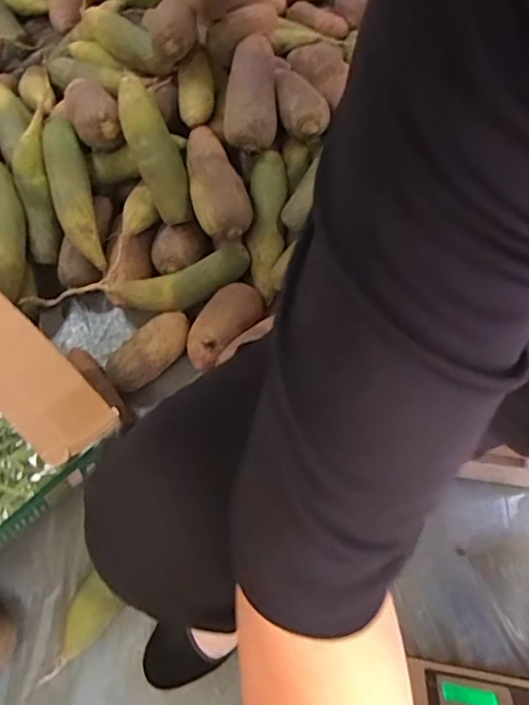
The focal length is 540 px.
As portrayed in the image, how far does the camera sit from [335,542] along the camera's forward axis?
17.8 centimetres

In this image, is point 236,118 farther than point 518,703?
Yes

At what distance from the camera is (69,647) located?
0.63 meters

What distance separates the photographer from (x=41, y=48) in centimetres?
105.4

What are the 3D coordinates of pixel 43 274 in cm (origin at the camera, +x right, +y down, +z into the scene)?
(-33.5, -11.8, 81.7)

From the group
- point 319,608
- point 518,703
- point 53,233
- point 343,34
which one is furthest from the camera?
point 343,34

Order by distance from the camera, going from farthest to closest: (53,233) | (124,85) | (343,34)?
1. (343,34)
2. (53,233)
3. (124,85)

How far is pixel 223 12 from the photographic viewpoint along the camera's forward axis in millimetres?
793

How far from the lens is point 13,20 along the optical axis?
1.03 metres

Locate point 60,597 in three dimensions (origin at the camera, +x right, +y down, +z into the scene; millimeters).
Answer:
(-259, 311, 682)

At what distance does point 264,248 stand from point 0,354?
38.3cm

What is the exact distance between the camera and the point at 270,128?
77.1 cm

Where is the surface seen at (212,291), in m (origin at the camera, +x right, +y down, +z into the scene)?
(-0.075, -0.088, 0.776)

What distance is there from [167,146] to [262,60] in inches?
7.56

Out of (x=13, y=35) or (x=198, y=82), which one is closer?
(x=198, y=82)

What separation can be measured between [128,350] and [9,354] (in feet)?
0.54

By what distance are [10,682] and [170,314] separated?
49.8cm

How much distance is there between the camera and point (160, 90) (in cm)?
81.9

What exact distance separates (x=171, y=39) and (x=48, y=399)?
0.52 meters

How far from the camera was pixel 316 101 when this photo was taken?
755mm

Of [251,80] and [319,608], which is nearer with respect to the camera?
[319,608]

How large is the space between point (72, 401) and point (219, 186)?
34.4 cm

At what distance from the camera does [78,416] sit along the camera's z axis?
2.023ft
